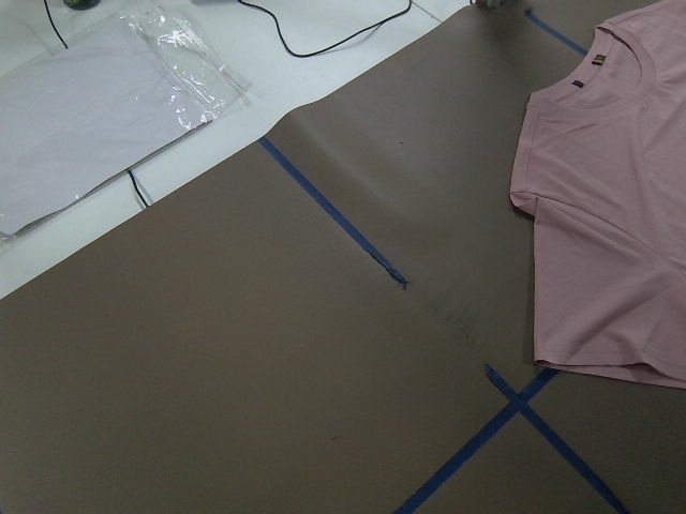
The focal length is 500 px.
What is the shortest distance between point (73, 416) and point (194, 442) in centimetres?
11.6

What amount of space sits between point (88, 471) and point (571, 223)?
0.516 m

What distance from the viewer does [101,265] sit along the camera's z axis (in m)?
0.521

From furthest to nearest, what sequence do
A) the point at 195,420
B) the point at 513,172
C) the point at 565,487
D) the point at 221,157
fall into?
the point at 221,157
the point at 513,172
the point at 195,420
the point at 565,487

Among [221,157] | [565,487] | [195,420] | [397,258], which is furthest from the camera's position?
[221,157]

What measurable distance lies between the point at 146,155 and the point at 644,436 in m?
0.686

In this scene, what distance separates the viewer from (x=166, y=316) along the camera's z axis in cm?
49.1

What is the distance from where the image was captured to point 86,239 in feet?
2.165

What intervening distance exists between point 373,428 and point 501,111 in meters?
0.399

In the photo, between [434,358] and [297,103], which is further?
[297,103]

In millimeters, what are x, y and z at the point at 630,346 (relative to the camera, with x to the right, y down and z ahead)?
(264, 80, 457)

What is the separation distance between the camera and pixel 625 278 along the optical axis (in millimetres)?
489

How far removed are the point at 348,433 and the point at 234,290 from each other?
179 millimetres

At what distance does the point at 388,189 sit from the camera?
55.1 centimetres

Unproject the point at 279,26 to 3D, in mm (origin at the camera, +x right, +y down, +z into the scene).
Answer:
(-109, -396, 844)

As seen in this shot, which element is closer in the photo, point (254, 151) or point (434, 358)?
point (434, 358)

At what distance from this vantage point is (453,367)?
45.7cm

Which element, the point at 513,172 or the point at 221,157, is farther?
the point at 221,157

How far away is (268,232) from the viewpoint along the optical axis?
53.1 centimetres

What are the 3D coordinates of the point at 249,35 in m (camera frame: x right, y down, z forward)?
(-0.158, -0.376, 0.835)

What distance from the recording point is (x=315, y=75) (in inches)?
30.94

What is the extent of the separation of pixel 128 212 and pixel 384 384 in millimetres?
437

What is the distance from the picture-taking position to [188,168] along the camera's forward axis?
2.324ft
